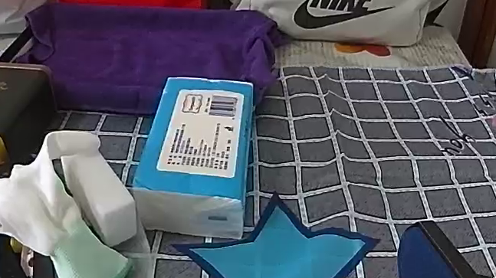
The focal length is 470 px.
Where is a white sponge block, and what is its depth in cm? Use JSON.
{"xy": [110, 209], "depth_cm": 34.3}
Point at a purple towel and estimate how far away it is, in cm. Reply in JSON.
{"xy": [110, 57], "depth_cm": 62.9}
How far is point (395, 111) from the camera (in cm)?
53.3
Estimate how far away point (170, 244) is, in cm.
38.4
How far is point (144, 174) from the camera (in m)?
0.379
